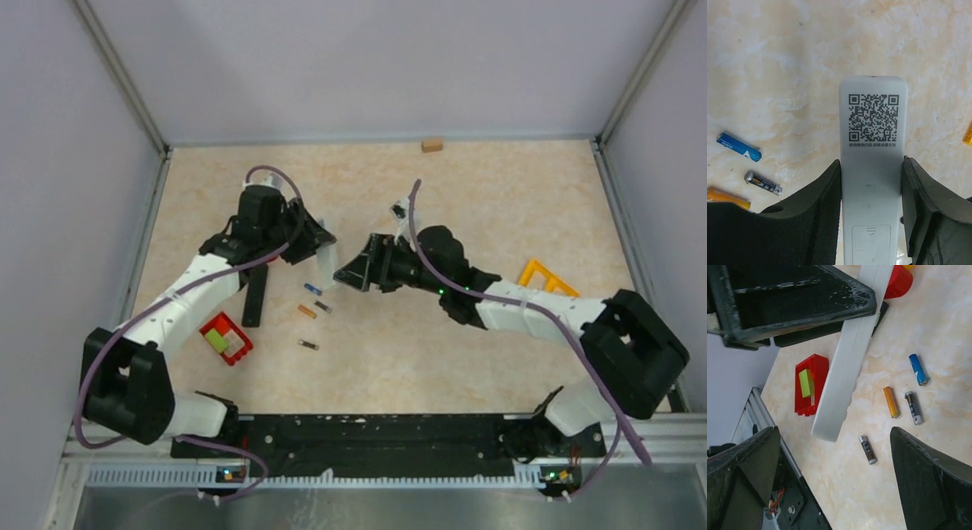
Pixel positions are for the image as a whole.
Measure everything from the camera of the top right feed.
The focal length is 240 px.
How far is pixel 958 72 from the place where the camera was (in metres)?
0.429

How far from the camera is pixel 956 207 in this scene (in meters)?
0.077

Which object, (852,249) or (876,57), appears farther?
(876,57)

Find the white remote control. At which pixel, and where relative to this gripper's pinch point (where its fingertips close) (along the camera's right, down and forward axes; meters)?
[874,127], offset (-0.005, -0.022, -0.024)

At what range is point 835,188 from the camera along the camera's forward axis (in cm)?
12.0

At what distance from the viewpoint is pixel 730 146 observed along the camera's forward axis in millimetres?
240

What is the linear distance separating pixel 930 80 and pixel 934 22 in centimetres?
9.3

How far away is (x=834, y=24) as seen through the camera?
0.278 m

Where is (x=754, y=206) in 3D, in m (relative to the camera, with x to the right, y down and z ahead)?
(-0.091, 0.080, 0.275)

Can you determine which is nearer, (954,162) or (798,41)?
(798,41)

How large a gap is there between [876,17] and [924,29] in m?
0.100

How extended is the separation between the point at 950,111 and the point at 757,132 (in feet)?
1.159

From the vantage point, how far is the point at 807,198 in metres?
0.089

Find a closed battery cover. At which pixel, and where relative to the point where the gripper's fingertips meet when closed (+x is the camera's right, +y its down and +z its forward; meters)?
(872, 240), offset (-0.002, 0.049, 0.001)

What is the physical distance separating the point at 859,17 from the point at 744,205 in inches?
9.91

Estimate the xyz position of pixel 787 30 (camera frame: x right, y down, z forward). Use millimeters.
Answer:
(-52, -104, 254)

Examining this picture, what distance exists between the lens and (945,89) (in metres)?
0.419

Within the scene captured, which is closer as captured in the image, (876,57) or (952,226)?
(952,226)

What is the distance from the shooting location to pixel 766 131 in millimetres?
264
